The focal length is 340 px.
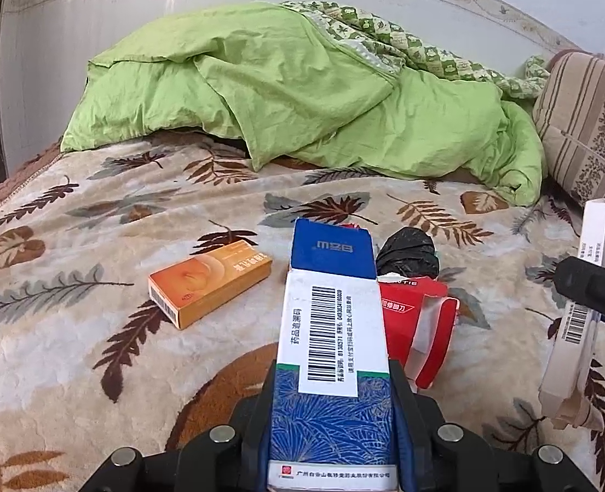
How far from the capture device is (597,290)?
97 millimetres

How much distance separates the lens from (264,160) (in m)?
0.563

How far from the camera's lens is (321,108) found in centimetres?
56.7

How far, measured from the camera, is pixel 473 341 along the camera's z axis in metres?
0.261

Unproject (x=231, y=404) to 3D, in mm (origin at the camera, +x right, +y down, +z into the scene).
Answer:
(-46, 95, 187)

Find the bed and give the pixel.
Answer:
(37,344)

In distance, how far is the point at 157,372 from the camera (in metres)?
0.200

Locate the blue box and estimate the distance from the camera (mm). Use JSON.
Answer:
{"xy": [333, 355], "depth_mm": 97}

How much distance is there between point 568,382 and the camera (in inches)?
3.67

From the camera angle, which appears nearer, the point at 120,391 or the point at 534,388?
the point at 120,391

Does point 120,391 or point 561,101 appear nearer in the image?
point 120,391

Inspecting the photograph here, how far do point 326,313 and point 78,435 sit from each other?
0.172 meters

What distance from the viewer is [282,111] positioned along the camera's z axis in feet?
1.820

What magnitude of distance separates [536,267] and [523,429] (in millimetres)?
290

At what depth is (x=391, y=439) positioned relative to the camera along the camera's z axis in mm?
78

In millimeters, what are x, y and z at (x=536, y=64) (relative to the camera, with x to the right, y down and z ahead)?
(757, -646, 814)

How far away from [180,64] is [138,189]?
10.65 inches

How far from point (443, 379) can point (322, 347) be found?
6.70 inches

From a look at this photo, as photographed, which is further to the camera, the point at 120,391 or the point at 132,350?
the point at 132,350
